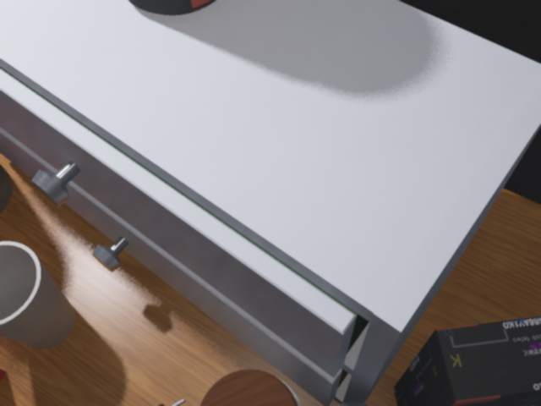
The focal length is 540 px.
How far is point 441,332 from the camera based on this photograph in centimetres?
31.8

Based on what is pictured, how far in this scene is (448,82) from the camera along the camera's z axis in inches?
12.28

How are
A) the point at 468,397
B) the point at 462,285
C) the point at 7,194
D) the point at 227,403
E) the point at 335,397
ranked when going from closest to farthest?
the point at 468,397 < the point at 227,403 < the point at 335,397 < the point at 462,285 < the point at 7,194

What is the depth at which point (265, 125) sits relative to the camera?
0.304 m

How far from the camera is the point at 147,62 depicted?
1.093 feet

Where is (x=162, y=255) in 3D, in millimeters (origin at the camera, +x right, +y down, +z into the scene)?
(-83, 41, 420)

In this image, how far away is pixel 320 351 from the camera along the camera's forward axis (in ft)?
1.041

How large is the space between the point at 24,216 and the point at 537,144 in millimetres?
1524

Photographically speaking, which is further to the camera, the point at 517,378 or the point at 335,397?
the point at 335,397

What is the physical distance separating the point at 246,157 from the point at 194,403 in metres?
0.276

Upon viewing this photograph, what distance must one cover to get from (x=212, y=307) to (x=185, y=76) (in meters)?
0.204

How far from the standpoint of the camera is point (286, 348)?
37.9cm

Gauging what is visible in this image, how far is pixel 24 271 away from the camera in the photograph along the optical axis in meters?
0.484

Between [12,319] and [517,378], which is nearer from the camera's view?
[517,378]

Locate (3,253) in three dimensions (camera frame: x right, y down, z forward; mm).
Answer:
(-224, 42, 456)

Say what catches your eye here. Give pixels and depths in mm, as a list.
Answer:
- cup (42, 307): 442 mm

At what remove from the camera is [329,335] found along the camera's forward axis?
279mm

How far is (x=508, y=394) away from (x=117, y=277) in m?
0.372
